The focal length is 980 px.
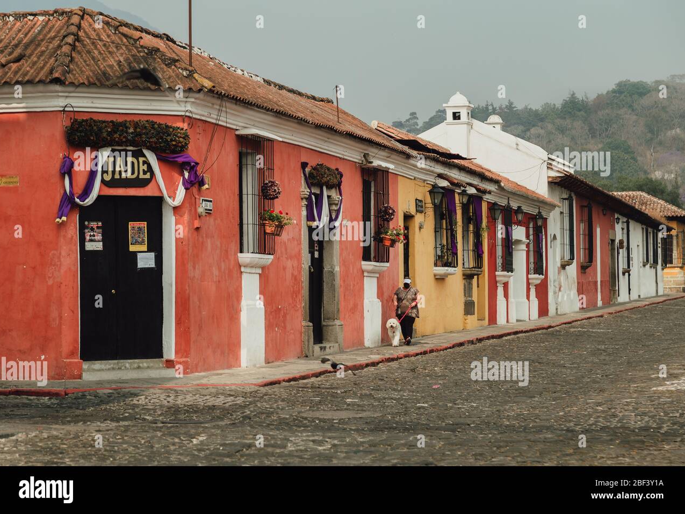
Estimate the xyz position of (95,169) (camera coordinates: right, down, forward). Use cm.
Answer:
(-339, -121, 1348)

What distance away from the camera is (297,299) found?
56.4ft

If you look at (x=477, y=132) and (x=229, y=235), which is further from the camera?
(x=477, y=132)

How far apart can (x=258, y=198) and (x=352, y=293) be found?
444 cm

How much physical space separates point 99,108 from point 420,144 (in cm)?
1214

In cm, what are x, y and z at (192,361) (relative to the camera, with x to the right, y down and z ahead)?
(-212, 147, 1389)

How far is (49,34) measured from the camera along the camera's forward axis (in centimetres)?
1469

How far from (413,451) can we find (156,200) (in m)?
7.26

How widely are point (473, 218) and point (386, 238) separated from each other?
641 cm

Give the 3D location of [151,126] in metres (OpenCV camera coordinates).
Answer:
(-2.64, -1.81, 13.56)

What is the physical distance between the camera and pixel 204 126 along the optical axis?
14.4m

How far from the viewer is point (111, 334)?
13.7m

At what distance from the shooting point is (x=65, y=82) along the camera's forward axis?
13237mm

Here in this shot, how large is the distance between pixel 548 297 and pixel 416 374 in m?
19.6

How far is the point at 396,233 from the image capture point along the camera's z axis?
67.6 feet

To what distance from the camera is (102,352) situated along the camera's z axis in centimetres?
1361

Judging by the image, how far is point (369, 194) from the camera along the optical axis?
67.3 feet

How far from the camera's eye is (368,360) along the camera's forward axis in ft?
54.4

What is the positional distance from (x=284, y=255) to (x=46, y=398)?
5937 millimetres
